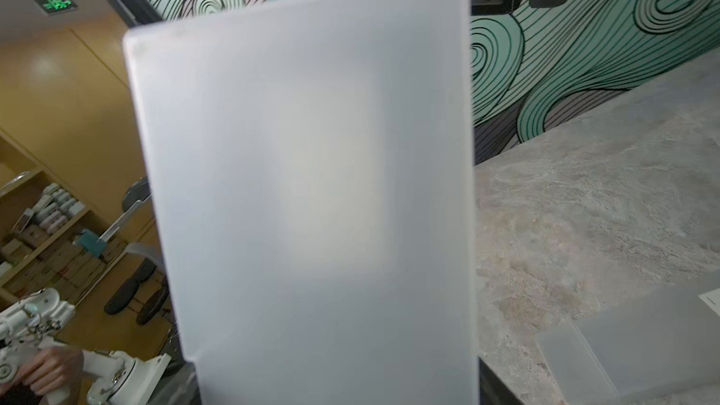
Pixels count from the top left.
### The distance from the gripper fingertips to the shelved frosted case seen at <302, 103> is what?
7.4 cm

